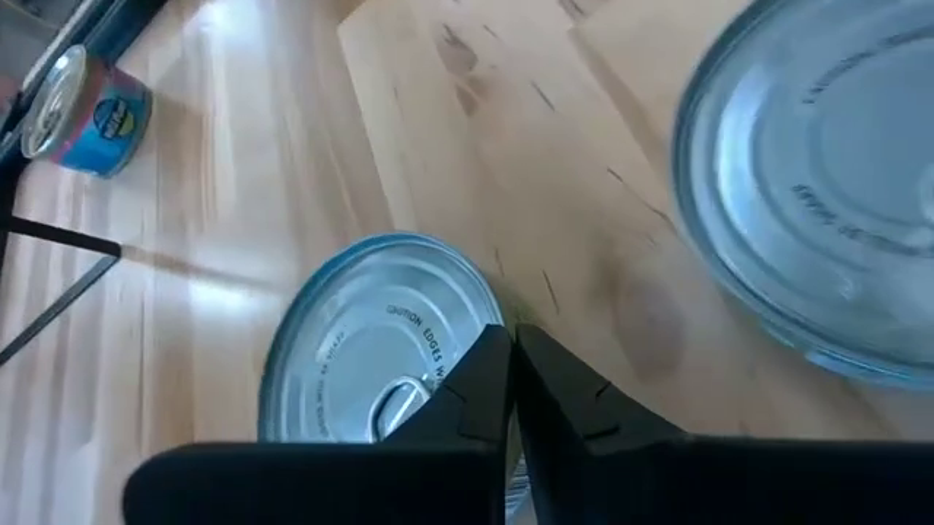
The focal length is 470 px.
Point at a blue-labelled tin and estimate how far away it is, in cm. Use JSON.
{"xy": [92, 107], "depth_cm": 30.9}
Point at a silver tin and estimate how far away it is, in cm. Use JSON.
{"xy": [803, 152], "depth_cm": 8.9}
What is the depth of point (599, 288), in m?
0.13
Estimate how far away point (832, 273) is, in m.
0.08
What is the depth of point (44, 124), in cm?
32.5
